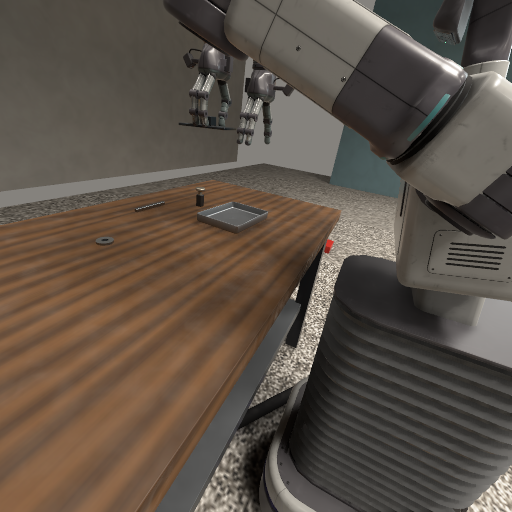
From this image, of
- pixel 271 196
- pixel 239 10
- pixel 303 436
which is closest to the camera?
pixel 239 10

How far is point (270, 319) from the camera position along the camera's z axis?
1.612 feet

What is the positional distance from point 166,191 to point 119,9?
4.632 metres

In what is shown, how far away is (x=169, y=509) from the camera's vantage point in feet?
2.002

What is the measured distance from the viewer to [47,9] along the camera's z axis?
3117mm

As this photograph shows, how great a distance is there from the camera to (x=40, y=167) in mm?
3535

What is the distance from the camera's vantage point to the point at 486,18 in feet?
1.260

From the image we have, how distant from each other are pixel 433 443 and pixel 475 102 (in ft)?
2.112

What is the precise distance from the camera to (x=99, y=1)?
3576 millimetres

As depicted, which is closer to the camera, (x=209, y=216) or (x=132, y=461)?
(x=132, y=461)

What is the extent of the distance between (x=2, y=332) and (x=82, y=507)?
28.1cm

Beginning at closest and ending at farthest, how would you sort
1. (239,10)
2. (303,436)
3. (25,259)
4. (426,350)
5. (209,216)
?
(239,10)
(426,350)
(25,259)
(303,436)
(209,216)

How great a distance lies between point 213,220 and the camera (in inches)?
32.17

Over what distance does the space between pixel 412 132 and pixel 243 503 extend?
1.181 m

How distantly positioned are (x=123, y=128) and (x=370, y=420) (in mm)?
5296

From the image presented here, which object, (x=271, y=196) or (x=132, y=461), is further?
(x=271, y=196)

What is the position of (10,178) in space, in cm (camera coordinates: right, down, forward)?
(-311.5, -98.3, 328.0)

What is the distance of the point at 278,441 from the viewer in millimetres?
843

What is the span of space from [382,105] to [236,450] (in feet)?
4.021

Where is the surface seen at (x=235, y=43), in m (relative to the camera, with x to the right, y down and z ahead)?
(-0.020, -0.211, 0.257)

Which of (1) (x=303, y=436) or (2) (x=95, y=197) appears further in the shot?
(2) (x=95, y=197)

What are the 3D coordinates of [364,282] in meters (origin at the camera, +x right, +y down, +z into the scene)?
(0.254, 0.062, 0.605)

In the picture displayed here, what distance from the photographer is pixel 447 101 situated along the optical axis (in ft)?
0.695
